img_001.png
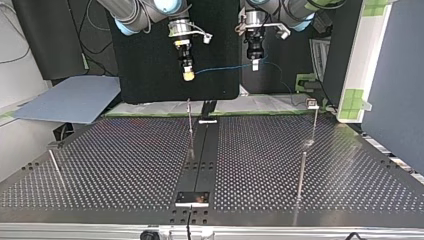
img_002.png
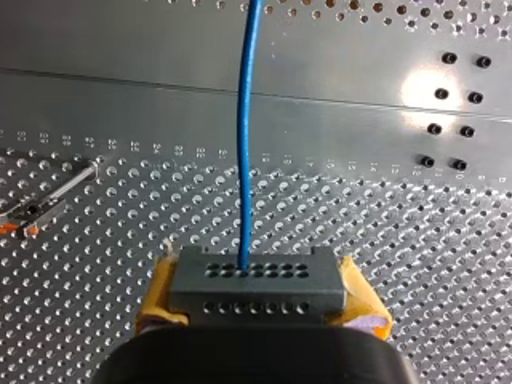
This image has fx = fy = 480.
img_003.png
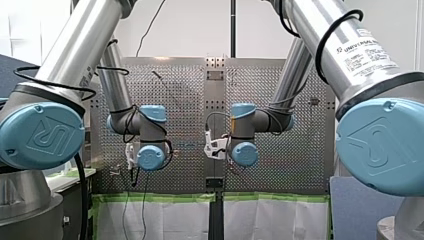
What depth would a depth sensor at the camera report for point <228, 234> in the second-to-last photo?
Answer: 0.462 m
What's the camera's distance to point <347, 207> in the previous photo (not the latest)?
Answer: 0.456 m
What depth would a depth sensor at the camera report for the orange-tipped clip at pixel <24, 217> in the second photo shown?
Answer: 0.301 m
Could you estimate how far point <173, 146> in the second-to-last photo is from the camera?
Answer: 0.437 m
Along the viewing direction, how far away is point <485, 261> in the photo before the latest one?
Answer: 0.474 m
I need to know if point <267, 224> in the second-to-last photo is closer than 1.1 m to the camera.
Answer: Yes
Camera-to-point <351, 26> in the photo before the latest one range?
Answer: 0.411 m
